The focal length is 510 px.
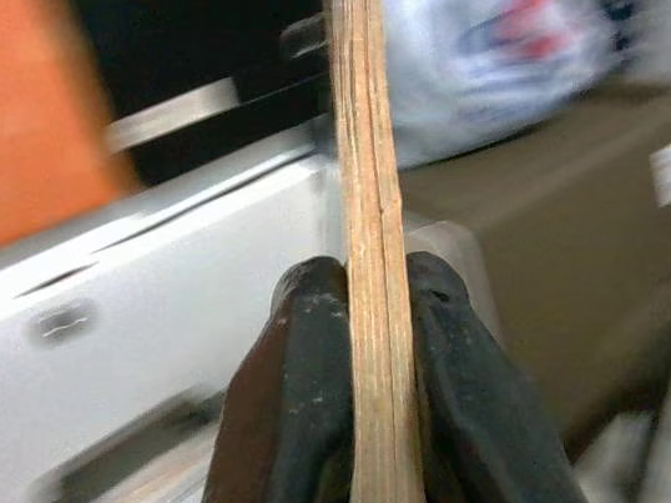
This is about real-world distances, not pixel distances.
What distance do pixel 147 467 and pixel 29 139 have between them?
1.111ft

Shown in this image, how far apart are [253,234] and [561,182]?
237mm

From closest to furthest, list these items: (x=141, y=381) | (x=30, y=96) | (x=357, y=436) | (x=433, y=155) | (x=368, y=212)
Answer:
1. (x=357, y=436)
2. (x=368, y=212)
3. (x=30, y=96)
4. (x=141, y=381)
5. (x=433, y=155)

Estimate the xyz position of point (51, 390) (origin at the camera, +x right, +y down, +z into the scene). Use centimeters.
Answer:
(-18.2, 8.9, 32.5)

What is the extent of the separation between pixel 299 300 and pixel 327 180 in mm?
345

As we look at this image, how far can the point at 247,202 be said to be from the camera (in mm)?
374

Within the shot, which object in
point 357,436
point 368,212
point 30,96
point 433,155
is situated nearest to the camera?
point 357,436

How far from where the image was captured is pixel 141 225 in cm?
34.4

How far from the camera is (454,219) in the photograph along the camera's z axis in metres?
0.350

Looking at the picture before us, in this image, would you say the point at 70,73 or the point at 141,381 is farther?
the point at 141,381

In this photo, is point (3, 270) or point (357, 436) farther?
point (3, 270)

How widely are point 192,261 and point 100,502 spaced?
0.274 m

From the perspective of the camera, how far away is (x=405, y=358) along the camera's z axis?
0.224 feet

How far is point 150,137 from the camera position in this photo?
327 mm

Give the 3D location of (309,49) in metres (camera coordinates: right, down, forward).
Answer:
(-0.019, -0.151, 0.380)

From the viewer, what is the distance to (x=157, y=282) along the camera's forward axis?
347 millimetres

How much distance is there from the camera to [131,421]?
37.5 centimetres

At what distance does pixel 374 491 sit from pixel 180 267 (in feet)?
1.027

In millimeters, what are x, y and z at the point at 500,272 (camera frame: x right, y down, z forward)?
(115, 15, 355)

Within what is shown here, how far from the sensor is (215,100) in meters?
0.346

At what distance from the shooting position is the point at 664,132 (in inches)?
18.41

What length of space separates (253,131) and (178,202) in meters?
0.076
